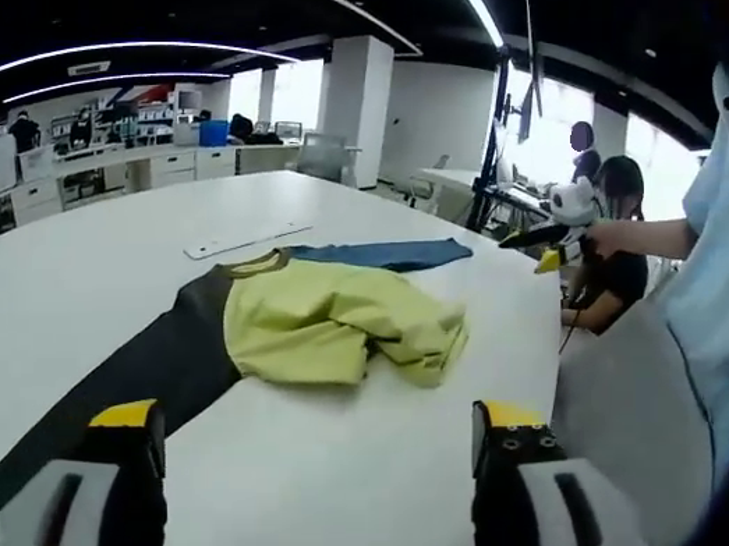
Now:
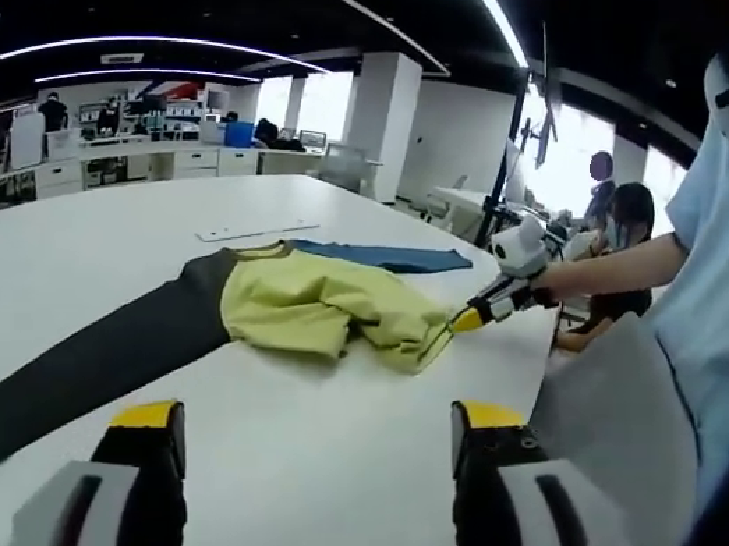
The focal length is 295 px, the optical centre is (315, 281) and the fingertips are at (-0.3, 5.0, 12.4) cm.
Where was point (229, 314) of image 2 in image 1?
[235, 345]
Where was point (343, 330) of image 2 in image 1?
[362, 352]
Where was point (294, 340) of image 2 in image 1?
[310, 370]
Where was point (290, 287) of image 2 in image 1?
[298, 308]
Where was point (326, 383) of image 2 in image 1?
[349, 412]
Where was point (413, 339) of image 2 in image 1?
[436, 351]
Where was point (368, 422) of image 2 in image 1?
[399, 448]
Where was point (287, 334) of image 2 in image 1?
[301, 363]
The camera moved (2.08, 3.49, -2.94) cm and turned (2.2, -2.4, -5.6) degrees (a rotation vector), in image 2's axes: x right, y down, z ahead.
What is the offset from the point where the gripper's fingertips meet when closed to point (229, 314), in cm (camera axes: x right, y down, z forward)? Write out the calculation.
Match in image 1: (235, 345)
Lens distortion: small
With the camera's turn undone = (235, 345) rotated by (-2.2, 2.4, 5.6) degrees = (241, 349)
Parallax in y = 349 - 314 = 35 px
Pixels from centre = 349 - 281 = 68 px
Depth = (focal length * move down - pixels from centre * move ahead) / parallax = (295 * 3.49 - 68 * (-2.94)) / 35 = (1029.55 - (-199.92)) / 35 = 1229.47 / 35 = 35.1 cm
Right of the camera ≈ -10.6 cm
Down from the camera ≈ 4.1 cm
From the fingertips = (right, down, depth) - fingertips = (-10.6, 4.1, 35.1) - (-0.3, 5.0, 12.4) = (-10.3, -0.9, 22.7) cm
Between the fingers? no
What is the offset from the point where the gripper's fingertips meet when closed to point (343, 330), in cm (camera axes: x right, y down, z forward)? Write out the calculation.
Match in image 1: (362, 352)
Lens distortion: small
With the camera's turn undone = (362, 352) rotated by (-2.2, 2.4, 5.6) degrees = (367, 370)
Parallax in y = 370 - 330 = 40 px
Pixels from centre = 370 - 281 = 89 px
Depth = (focal length * move down - pixels from centre * move ahead) / parallax = (295 * 3.49 - 89 * (-2.94)) / 40 = (1029.55 - (-261.66)) / 40 = 1291.21 / 40 = 32.3 cm
Right of the camera = (x - centre x) * depth / focal length = (343 - 315) * 32.3 / 295 = 3.1 cm
Down from the camera = (y - centre y) * depth / focal length = (330 - 281) * 32.3 / 295 = 5.4 cm
From the fingertips = (right, down, depth) - fingertips = (3.1, 5.4, 32.3) - (-0.3, 5.0, 12.4) = (3.4, 0.4, 19.9) cm
Between the fingers? no
